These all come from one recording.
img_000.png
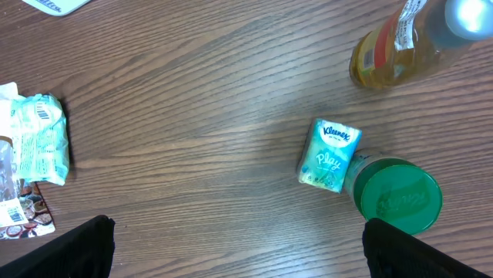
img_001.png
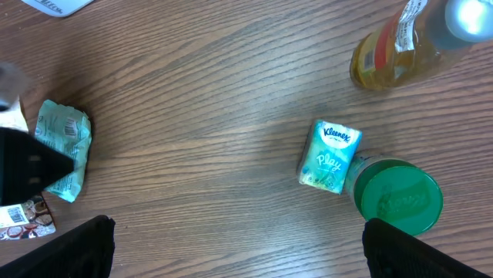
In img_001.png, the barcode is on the left.
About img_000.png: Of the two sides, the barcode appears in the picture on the right.
